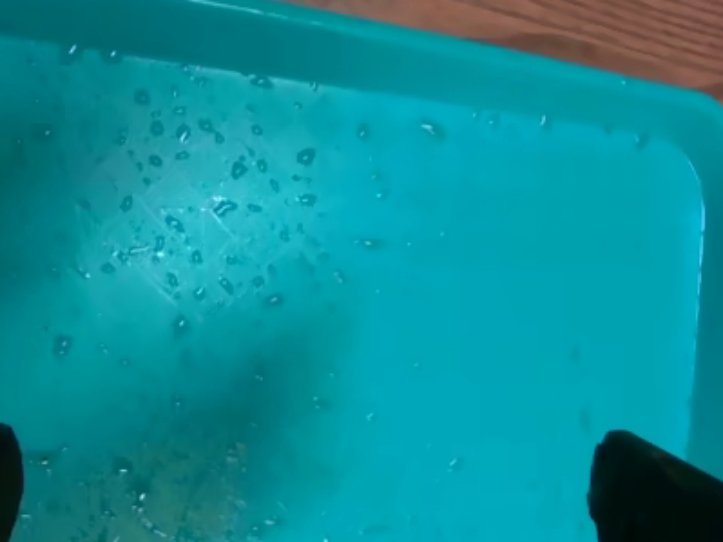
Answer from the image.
* **approach-axis distance from the jaw tips to the turquoise tray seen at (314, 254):** 9 cm
